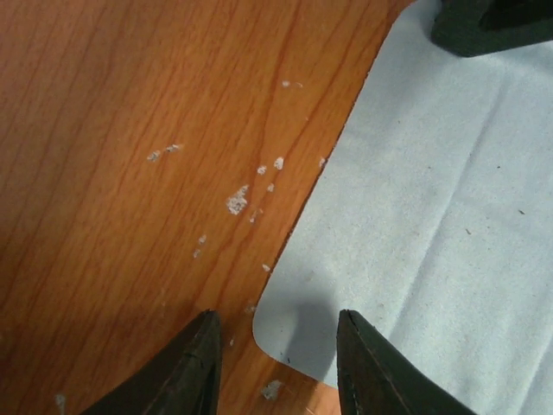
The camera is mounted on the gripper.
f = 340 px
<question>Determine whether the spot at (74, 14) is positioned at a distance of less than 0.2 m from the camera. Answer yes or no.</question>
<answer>Yes.</answer>
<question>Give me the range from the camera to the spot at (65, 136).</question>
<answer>Approx. 0.096 m.</answer>
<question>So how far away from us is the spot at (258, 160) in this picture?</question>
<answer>Approx. 0.100 m.</answer>
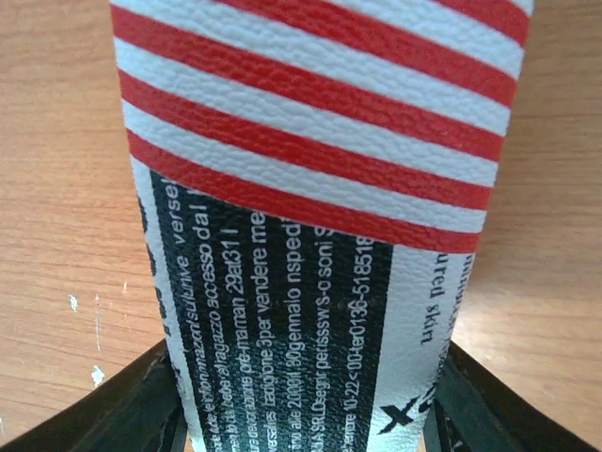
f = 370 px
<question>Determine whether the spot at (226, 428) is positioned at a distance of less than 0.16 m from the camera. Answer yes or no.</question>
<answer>Yes.</answer>
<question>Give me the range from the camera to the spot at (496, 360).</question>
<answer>Approx. 0.106 m.</answer>
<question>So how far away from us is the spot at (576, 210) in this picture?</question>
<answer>Approx. 0.086 m.</answer>
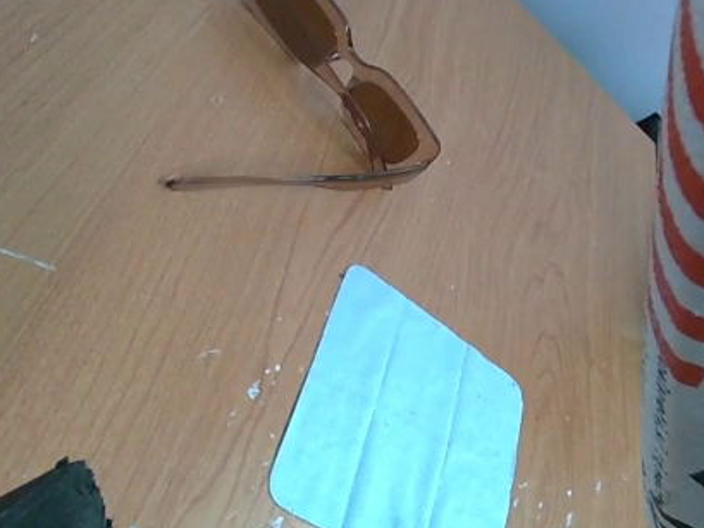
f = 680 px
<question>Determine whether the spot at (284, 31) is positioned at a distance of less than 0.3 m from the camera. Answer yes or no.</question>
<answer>No.</answer>
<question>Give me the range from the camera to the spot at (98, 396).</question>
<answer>Approx. 0.260 m.</answer>
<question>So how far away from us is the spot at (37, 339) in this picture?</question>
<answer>Approx. 0.255 m.</answer>
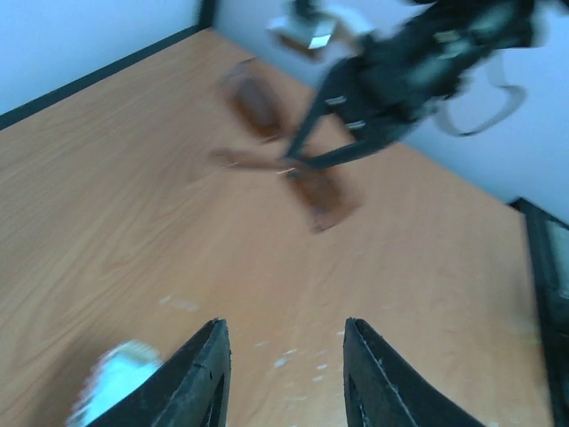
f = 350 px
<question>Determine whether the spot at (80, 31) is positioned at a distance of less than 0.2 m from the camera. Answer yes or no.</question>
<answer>No.</answer>
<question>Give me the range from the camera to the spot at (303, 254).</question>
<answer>Approx. 0.419 m.</answer>
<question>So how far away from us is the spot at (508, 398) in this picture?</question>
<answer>Approx. 0.397 m.</answer>
